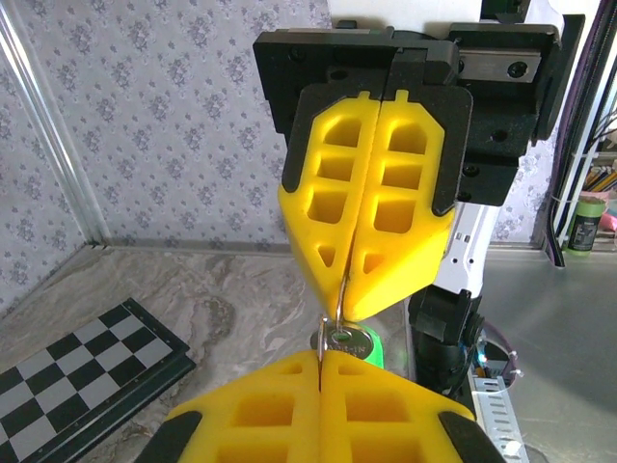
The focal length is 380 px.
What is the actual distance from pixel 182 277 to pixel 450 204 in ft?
2.389

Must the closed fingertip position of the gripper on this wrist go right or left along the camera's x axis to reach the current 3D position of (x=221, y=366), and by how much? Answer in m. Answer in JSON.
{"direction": "left", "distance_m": 0.140}

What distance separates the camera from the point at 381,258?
0.103 metres

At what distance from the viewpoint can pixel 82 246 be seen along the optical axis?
2.980 feet

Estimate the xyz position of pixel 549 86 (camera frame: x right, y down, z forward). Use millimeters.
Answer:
(86, -53, 136)

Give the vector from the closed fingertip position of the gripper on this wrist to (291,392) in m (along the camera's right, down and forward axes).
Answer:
(-0.005, -0.005, -0.022)

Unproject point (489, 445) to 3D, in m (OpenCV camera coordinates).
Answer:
(0.026, 0.032, 0.056)

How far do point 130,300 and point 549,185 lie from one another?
0.792 m

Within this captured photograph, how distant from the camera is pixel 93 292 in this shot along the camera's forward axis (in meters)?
0.731

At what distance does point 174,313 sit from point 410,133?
0.646 metres

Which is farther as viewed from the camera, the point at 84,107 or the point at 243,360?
the point at 84,107

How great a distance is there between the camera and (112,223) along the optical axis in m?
0.926

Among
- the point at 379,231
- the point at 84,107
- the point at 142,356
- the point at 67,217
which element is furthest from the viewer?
the point at 67,217

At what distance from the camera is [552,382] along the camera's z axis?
512mm

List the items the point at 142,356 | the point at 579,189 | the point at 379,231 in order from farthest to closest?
1. the point at 579,189
2. the point at 142,356
3. the point at 379,231

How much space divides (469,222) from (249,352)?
0.375 m

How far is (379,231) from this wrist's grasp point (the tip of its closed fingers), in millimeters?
41

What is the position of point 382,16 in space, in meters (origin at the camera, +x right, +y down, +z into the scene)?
(0.027, -0.084, 0.146)

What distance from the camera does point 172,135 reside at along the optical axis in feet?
2.554

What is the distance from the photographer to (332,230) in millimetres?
107

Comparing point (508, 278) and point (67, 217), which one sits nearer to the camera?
point (508, 278)

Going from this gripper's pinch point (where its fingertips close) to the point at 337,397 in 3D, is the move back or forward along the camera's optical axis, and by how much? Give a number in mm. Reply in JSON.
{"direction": "back", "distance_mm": 25}

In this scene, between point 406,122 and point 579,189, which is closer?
point 406,122

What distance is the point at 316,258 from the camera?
0.106m

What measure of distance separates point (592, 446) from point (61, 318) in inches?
32.39

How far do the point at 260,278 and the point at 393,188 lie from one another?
654mm

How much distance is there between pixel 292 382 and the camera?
0.243 ft
